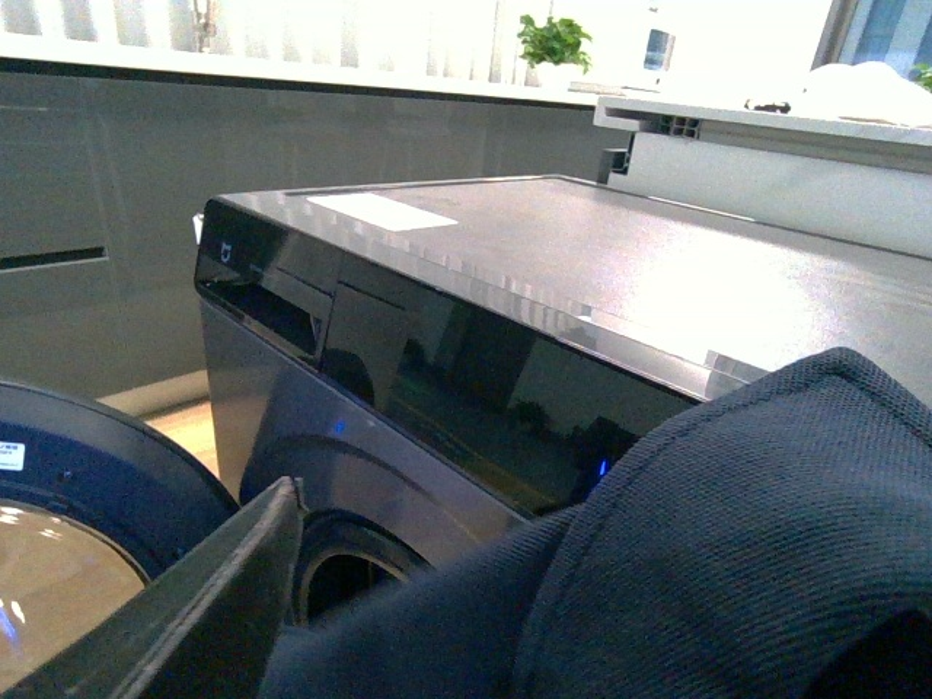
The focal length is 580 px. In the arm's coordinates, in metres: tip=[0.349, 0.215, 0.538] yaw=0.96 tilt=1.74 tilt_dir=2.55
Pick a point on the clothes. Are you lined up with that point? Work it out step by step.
Clothes: at (728, 538)
Going straight down, the gripper lands at: (482, 672)
Offset right in the image ≈ 0.023 m
Offset up in the image ≈ -0.026 m, ignoring height (the point only appears above the landing spot because of the viewpoint)
Image right, in the arm's axes = (cos(yaw), sin(yaw)) = (cos(0.96), sin(0.96)) = (0.574, 0.819)
Image up, in the arm's axes = (-sin(yaw), cos(yaw)) = (-0.819, 0.574)
Move = offset right × image right + offset up × image up = 0.023 × (0.574, 0.819) + (-0.026) × (-0.819, 0.574) = (0.034, 0.004) m
Target = tip + move = (0.349, 0.215) + (0.034, 0.004) = (0.383, 0.219) m
Length of the move = √(0.034² + 0.004²) = 0.034 m
Lined up (within 0.02 m)? 0.034 ≥ 0.02, so no
